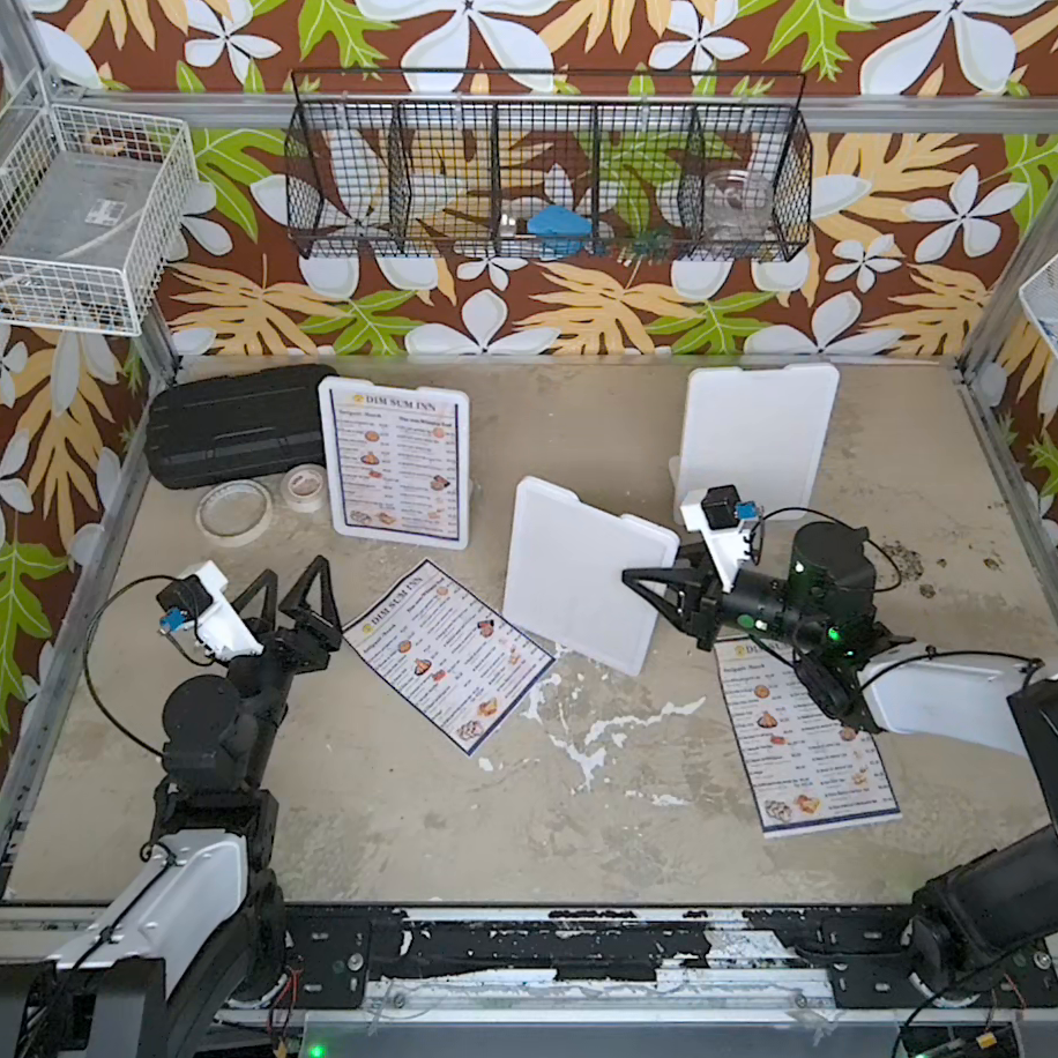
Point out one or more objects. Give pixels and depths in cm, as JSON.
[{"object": "black plastic case", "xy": [205, 430], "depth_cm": 106.8}, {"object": "black wire basket", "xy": [437, 162], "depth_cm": 101.1}, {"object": "black base rail", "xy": [320, 958], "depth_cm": 75.4}, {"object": "white wire basket", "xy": [64, 215], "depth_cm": 86.4}, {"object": "blue object in basket", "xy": [559, 230], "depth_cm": 95.8}]
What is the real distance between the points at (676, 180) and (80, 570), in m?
0.88
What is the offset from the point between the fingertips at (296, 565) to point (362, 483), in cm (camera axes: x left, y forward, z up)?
-3.1, 16.8, 7.2
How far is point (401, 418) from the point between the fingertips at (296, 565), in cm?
20.1
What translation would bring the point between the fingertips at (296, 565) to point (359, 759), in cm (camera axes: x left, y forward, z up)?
-5.0, 5.8, -21.0
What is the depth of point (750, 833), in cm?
83.3
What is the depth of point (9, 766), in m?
0.91
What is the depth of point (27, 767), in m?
0.91
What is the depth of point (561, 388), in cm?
119.2
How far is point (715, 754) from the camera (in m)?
0.88
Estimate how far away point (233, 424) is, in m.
1.08
